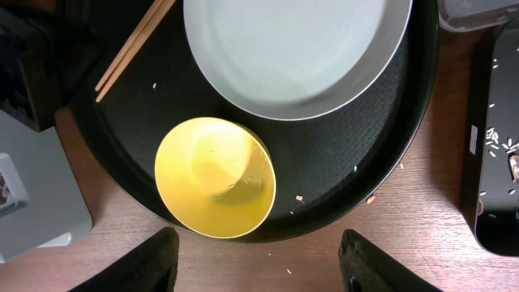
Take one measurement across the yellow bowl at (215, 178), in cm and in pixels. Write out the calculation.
Physical size ≈ 11.9 cm
Edges: (156, 178), (274, 178)
Size in pixels = 274 - 156 = 118 px
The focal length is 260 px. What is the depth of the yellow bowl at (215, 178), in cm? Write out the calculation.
Distance = focal length × physical size / size in pixels = 260 × 11.9 / 118 = 26.2 cm
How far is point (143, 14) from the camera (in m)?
0.268
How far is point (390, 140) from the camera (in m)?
0.243
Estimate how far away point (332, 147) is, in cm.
26.0
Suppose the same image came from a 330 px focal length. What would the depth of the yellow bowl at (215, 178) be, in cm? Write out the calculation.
Distance = focal length × physical size / size in pixels = 330 × 11.9 / 118 = 33.3 cm
